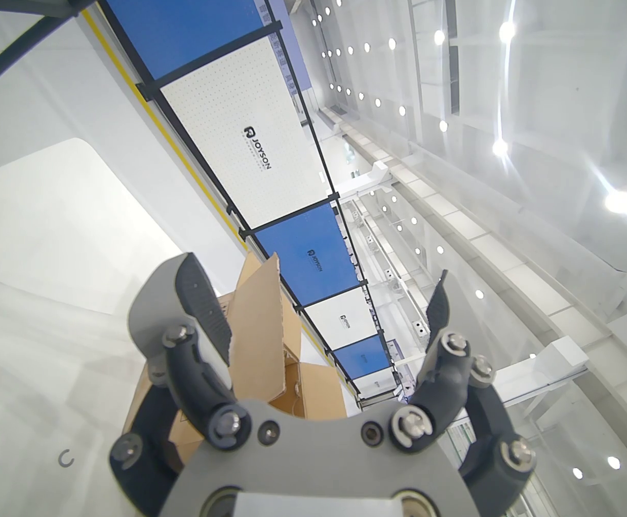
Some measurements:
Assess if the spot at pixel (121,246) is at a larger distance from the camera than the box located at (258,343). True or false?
True
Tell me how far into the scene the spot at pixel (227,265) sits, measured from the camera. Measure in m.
Roughly 2.24 metres.
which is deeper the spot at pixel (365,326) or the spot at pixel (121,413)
The spot at pixel (365,326) is more distant.
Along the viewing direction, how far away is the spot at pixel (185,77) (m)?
I'd estimate 1.94 metres.
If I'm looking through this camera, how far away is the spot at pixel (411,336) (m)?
Approximately 6.26 metres.
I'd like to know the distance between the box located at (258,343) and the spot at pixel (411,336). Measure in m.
Close to 6.77 metres.
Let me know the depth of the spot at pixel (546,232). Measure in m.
Close to 4.28 metres.
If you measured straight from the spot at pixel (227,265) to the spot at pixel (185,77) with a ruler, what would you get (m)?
Estimated: 1.58 metres.
